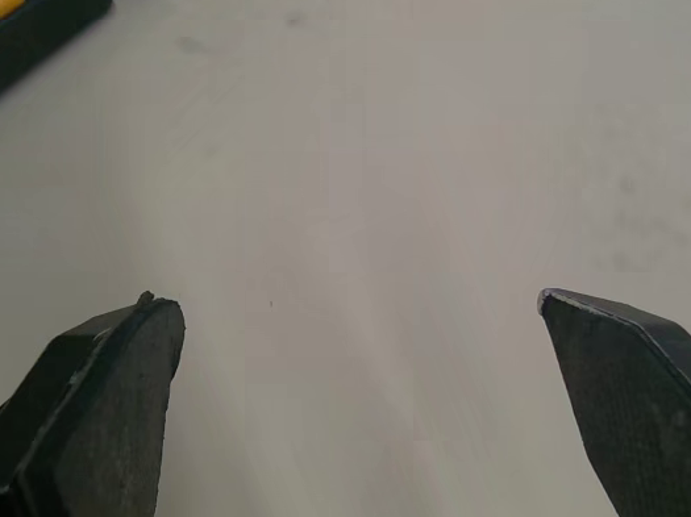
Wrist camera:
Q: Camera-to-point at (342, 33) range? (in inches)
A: approx. 10.0 inches
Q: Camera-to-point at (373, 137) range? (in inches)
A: approx. 8.7 inches
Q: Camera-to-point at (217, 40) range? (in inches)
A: approx. 9.7 inches
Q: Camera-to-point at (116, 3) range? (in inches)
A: approx. 9.9 inches
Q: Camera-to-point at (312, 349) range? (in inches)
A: approx. 7.0 inches
